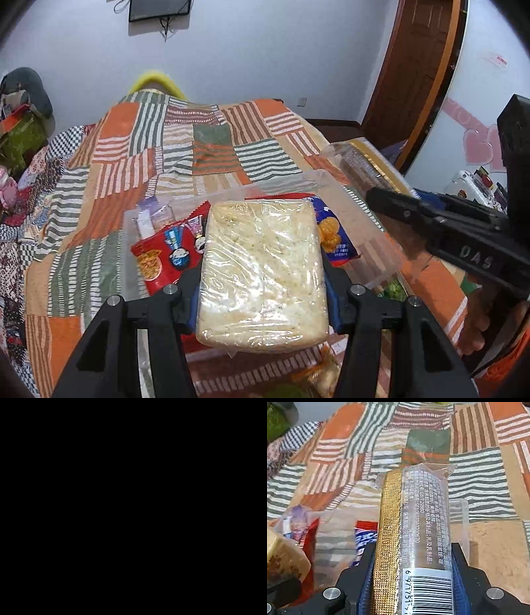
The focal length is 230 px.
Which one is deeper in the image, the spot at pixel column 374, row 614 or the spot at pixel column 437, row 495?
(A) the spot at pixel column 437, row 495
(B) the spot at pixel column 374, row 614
A
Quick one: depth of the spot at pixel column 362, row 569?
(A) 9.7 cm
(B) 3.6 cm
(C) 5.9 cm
A
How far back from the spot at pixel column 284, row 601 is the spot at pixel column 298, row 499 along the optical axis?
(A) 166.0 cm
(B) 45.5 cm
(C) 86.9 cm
B
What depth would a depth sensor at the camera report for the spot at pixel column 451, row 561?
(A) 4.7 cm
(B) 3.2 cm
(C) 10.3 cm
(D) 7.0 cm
C
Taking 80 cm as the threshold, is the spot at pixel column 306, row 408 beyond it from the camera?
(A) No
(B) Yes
B
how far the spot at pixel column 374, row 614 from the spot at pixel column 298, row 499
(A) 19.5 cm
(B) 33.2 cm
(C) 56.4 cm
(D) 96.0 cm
C
